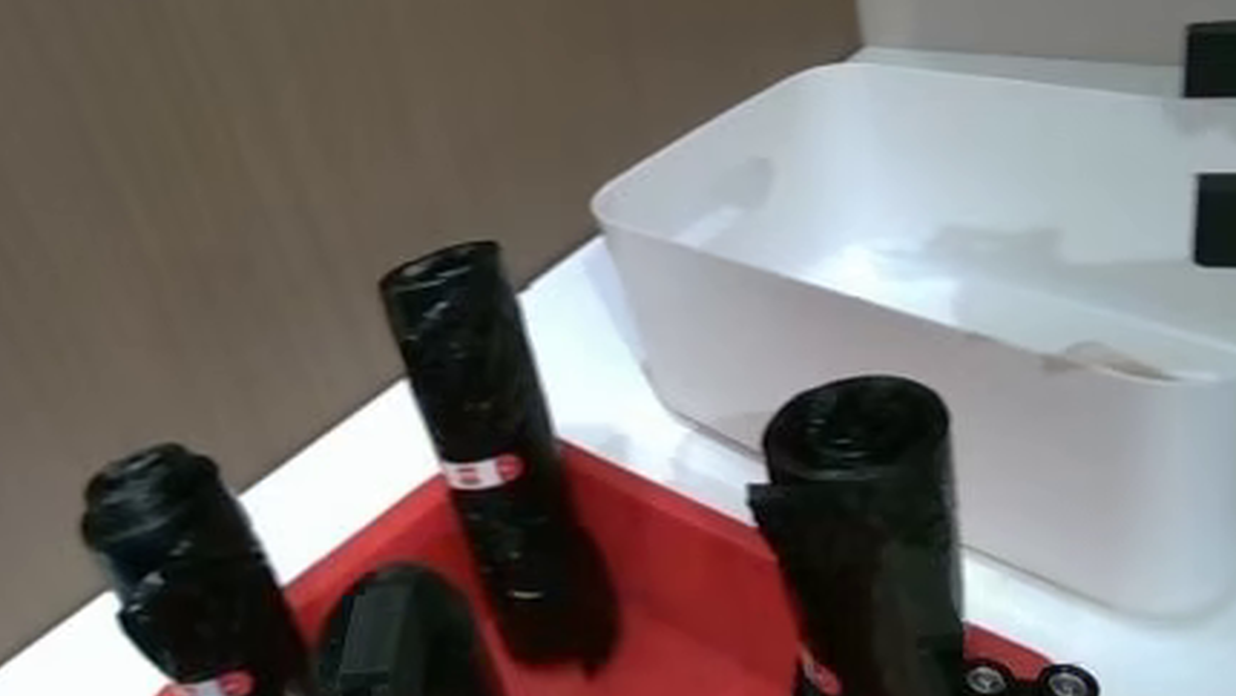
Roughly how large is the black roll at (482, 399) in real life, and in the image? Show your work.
Physical size ≈ 15.7 cm
Opposite edges: (433, 255), (573, 660)
Size in pixels = √((573 - 433)² + (660 - 255)²) = 429 px
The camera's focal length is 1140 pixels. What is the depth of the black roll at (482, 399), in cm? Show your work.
Depth = focal length × physical size / size in pixels = 1140 × 15.7 / 429 = 41.7 cm
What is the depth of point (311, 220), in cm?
59.2
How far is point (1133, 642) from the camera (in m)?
0.39
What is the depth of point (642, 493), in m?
0.42
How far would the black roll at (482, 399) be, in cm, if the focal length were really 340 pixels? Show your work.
Depth = focal length × physical size / size in pixels = 340 × 15.7 / 429 = 12.4 cm
